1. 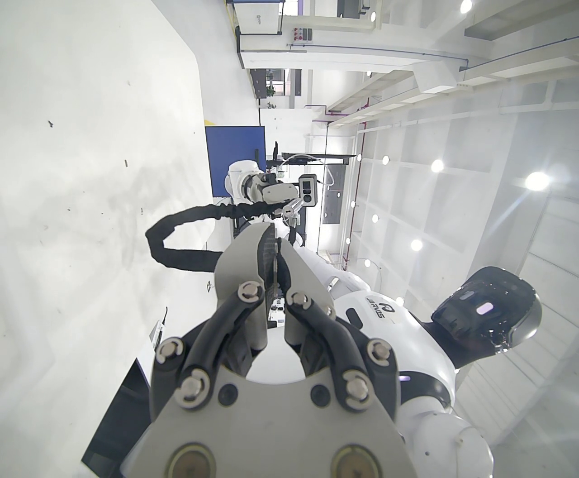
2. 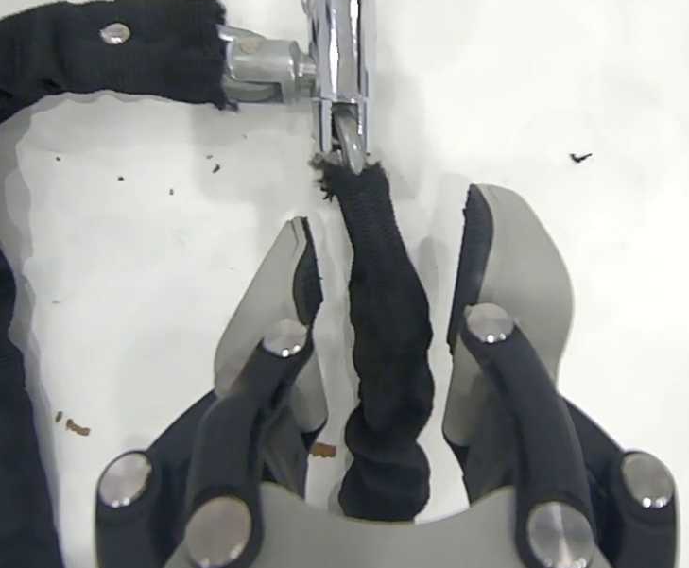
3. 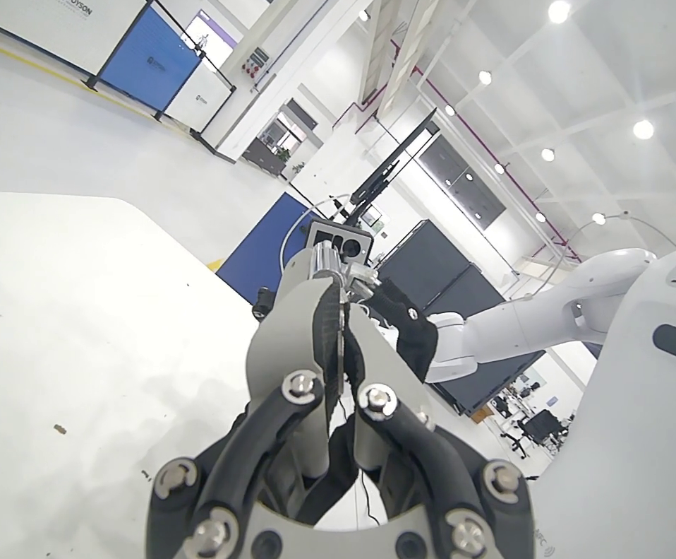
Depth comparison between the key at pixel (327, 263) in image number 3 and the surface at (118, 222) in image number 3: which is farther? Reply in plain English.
The surface at (118, 222) in image number 3 is the more distant one.

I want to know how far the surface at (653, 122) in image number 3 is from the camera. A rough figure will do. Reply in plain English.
The camera is 137 inches from the surface at (653, 122) in image number 3.

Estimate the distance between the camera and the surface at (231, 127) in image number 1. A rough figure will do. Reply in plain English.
It's about 48 inches away.

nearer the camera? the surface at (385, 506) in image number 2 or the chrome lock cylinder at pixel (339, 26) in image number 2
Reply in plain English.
The chrome lock cylinder at pixel (339, 26) in image number 2 is in front.

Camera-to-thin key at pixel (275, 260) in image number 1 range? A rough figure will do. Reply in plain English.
Roughly 5 inches from the viewpoint.

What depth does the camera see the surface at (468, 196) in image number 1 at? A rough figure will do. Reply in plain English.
Maybe 132 inches.

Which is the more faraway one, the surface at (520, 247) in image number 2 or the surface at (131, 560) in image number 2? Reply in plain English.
The more distant is the surface at (520, 247) in image number 2.

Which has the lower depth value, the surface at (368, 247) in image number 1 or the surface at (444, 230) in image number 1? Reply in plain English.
Going with the surface at (444, 230) in image number 1.

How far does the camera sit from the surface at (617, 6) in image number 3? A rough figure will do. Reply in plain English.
The camera is 116 inches from the surface at (617, 6) in image number 3.

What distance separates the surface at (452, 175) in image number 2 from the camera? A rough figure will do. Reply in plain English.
The camera is 5 inches from the surface at (452, 175) in image number 2.

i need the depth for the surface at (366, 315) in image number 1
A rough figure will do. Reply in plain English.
About 19 inches from the camera.

